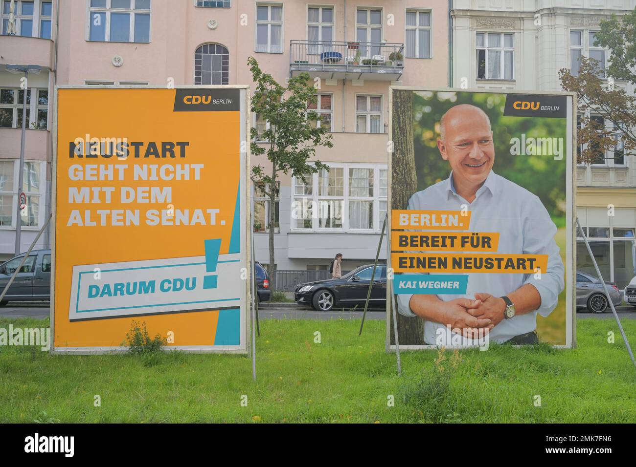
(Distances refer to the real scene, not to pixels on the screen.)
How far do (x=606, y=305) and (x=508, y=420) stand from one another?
17.3 m

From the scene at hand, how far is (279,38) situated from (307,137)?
9.28 m

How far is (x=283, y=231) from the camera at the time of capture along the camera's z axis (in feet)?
95.9

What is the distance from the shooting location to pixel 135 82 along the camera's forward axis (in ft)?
92.8

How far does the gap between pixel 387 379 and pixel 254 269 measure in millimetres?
2163

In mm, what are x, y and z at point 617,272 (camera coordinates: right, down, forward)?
(13727, 1807, 29625)

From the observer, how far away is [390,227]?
31.0 ft

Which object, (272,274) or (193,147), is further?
(272,274)

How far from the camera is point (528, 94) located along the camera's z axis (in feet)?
32.7

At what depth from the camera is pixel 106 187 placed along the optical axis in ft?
30.7

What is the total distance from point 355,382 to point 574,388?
2521 millimetres

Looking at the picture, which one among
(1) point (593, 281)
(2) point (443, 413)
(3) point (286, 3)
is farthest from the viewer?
(3) point (286, 3)

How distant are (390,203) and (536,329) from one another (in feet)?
9.74

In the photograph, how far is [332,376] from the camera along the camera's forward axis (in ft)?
26.4

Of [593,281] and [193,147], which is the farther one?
[593,281]

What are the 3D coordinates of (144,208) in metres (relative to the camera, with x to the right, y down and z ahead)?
(-2.51, -0.36, 9.34)

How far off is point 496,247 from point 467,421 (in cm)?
401

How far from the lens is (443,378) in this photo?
21.6 feet

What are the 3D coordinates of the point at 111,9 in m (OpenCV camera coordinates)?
(-9.17, -10.00, 28.72)

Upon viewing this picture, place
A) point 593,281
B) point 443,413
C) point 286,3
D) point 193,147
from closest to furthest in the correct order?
1. point 443,413
2. point 193,147
3. point 593,281
4. point 286,3

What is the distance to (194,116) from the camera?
31.1 feet

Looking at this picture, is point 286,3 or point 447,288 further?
point 286,3

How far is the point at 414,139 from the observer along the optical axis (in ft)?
32.1
